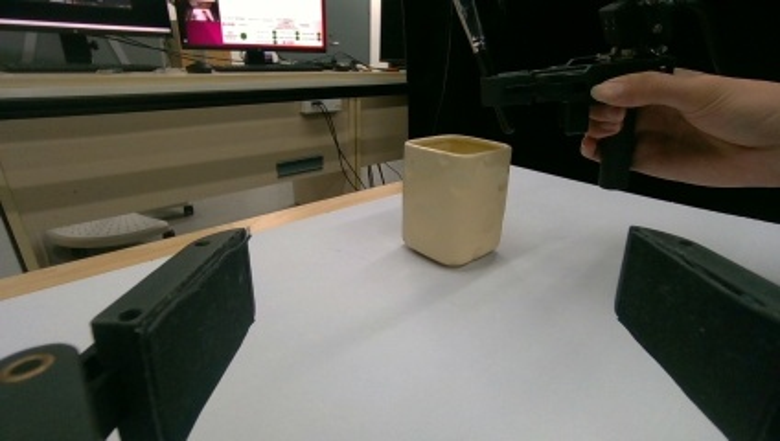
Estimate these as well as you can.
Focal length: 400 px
Prompt: Suppose a laser rangefinder on the camera measures both. Which reflection returns sooner, the monitor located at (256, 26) or the cream square cup?
Response: the cream square cup

Prompt: Suppose the cream square cup leans over sideways onto the monitor. Which side of the cream square cup should be propped, right or left, camera's view?
Response: left

Prompt: Pushing the monitor away from the cream square cup: right or left, camera view?
Response: left

Prompt: If the photo is trimmed a little at a time from the top, which of the cream square cup or the monitor gets cut off first?
Response: the monitor

